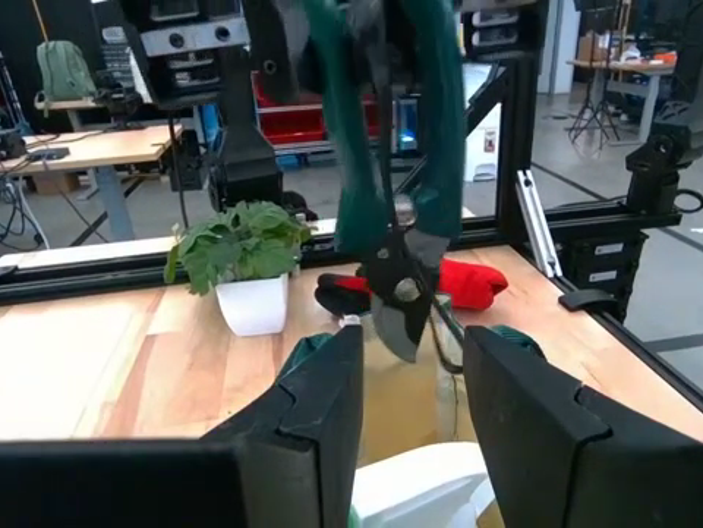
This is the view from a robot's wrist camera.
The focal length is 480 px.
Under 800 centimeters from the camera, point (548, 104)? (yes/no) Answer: Yes
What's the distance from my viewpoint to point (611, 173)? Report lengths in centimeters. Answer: Approximately 338 centimeters
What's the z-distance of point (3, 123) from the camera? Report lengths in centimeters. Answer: Approximately 305 centimeters
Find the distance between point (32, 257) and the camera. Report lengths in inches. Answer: Approximately 28 inches
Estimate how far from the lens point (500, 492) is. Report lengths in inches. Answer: Approximately 3 inches
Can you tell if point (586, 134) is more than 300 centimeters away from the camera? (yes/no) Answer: Yes
